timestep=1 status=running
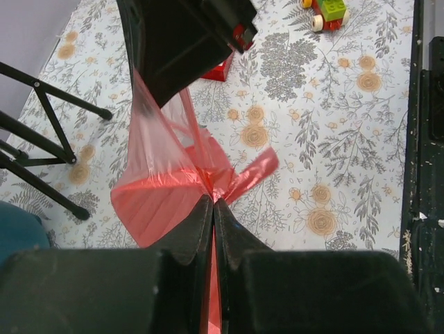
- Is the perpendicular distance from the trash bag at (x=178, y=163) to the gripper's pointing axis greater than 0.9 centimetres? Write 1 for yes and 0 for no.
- 1
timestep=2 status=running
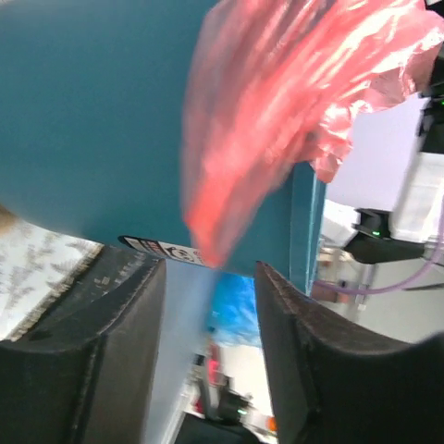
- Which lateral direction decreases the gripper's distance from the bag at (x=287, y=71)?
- right
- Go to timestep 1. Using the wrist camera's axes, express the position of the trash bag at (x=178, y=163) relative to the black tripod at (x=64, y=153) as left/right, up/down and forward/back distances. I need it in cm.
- right 23.4 centimetres / down 2.4 centimetres / back 29.6 centimetres
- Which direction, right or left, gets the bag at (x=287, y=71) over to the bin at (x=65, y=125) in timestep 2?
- left
